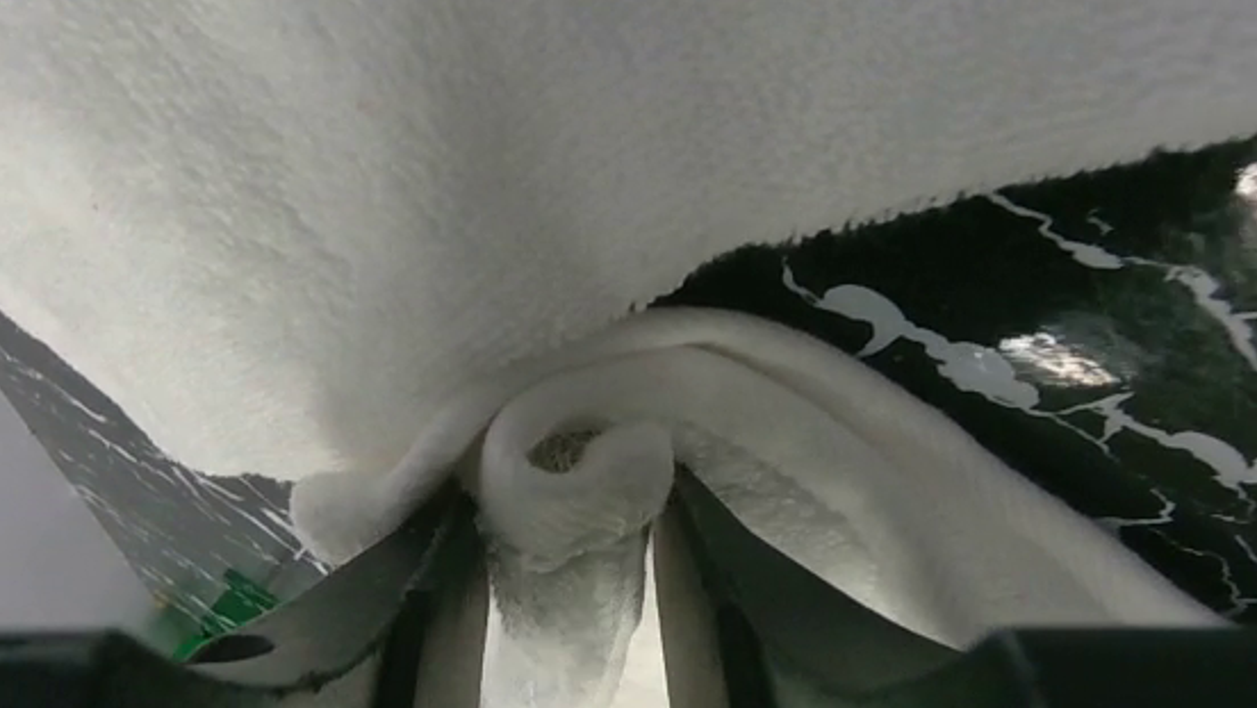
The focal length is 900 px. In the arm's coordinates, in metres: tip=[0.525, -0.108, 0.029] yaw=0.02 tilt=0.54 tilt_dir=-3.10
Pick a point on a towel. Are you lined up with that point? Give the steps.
Towel: at (313, 114)
Spot straight below the gripper: (572, 478)
Error right in the picture ≈ -0.029 m
Error up in the picture ≈ 0.066 m
Picture right, in the arm's axes = (cos(yaw), sin(yaw)) = (cos(0.02), sin(0.02)) = (1.000, 0.020)
Picture up, in the arm's axes = (-sin(yaw), cos(yaw)) = (-0.020, 1.000)
Move = error right × picture right + error up × picture up = -0.029 × (1.000, 0.020) + 0.066 × (-0.020, 1.000) = (-0.030, 0.065) m
Target = tip + move = (0.525, -0.108) + (-0.030, 0.065) = (0.495, -0.043) m
Distance to move = √((-0.030)² + 0.065²) = 0.072 m
Lined up (within 0.02 m)? 0.072 ≥ 0.02, so no
